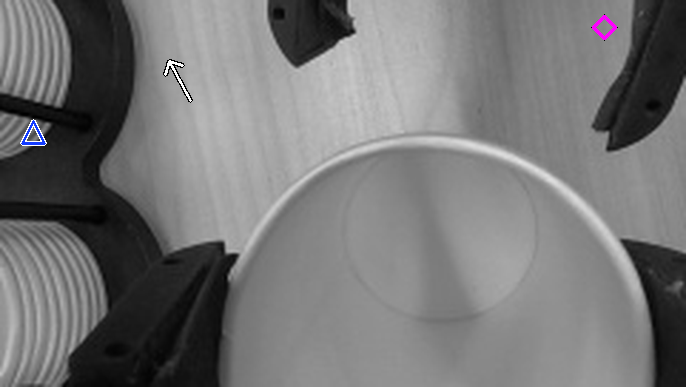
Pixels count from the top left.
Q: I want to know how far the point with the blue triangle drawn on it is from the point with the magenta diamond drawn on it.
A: 22 centimetres
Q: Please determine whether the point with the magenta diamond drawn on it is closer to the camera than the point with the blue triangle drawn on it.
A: Yes
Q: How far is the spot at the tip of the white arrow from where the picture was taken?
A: 25 centimetres
